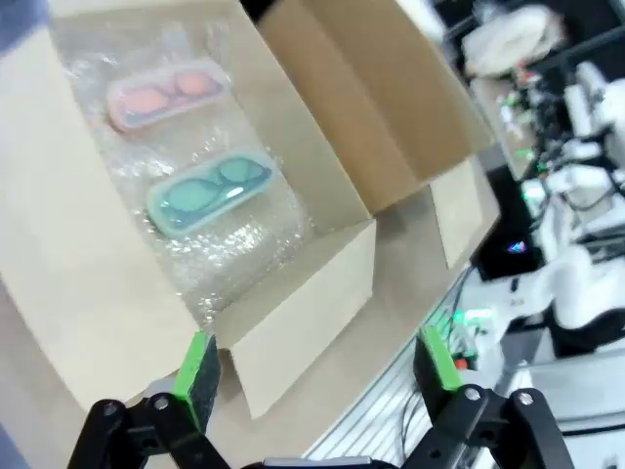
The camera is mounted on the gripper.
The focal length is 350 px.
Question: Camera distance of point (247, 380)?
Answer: roughly 29.2 centimeters

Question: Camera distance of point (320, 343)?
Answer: roughly 38.6 centimeters

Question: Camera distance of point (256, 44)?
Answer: roughly 40.8 centimeters

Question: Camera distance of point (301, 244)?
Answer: roughly 47.3 centimeters

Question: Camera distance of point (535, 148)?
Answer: roughly 218.3 centimeters

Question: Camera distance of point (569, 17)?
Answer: roughly 256.7 centimeters

